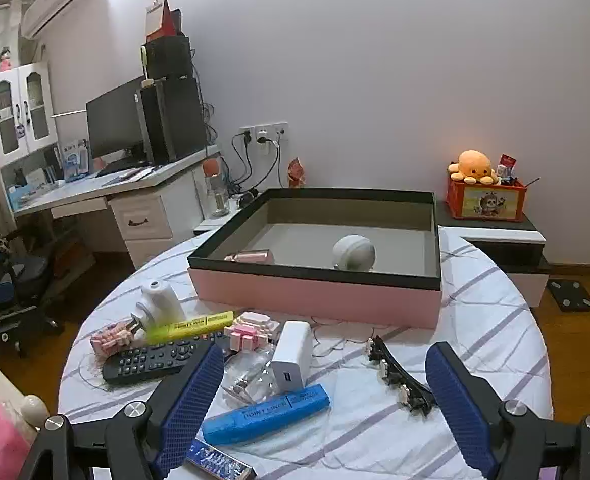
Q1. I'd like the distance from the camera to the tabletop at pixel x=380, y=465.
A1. About 0.163 m.

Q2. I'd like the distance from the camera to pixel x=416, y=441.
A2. About 0.173 m.

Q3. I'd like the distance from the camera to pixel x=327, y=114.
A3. About 1.320 m.

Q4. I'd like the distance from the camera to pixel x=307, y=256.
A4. About 0.426 m.

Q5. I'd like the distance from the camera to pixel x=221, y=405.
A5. About 0.230 m.

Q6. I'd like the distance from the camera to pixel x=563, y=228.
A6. About 1.190 m.

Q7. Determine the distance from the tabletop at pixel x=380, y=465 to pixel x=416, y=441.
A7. About 0.032 m.

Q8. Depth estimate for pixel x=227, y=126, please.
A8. About 1.464 m.

